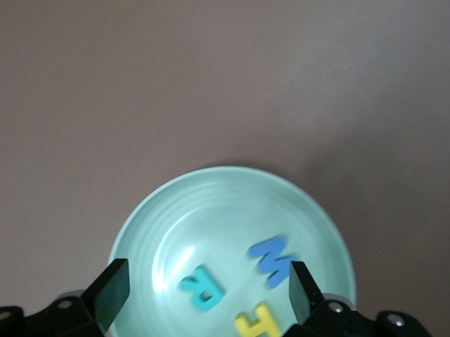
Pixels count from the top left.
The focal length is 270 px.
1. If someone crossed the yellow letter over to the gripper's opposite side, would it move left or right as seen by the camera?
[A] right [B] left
[B]
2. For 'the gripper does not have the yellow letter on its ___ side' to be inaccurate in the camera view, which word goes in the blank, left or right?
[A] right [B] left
[A]
